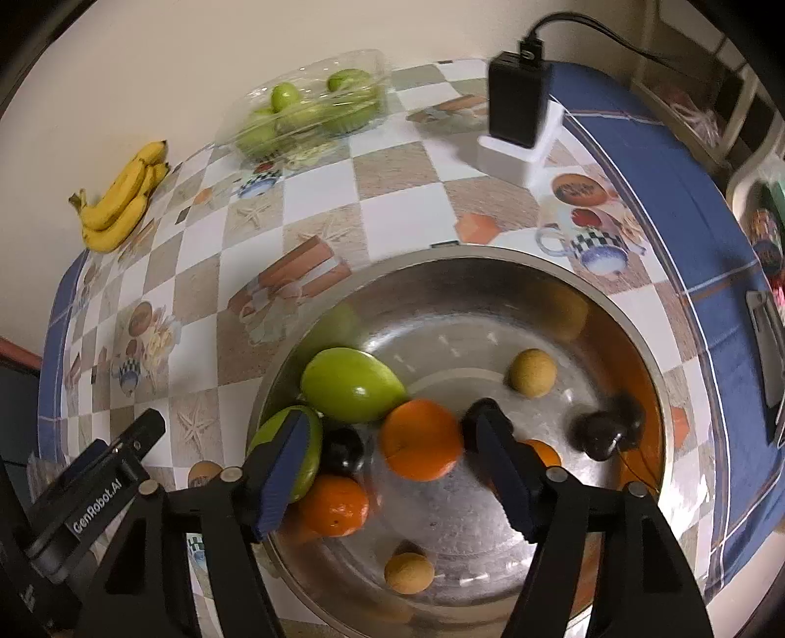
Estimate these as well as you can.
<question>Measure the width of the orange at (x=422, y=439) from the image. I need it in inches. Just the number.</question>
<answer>1.5</answer>
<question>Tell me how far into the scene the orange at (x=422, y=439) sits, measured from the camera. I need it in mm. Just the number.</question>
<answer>131</answer>
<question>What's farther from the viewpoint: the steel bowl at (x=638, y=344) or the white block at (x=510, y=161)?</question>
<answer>white block</answer>
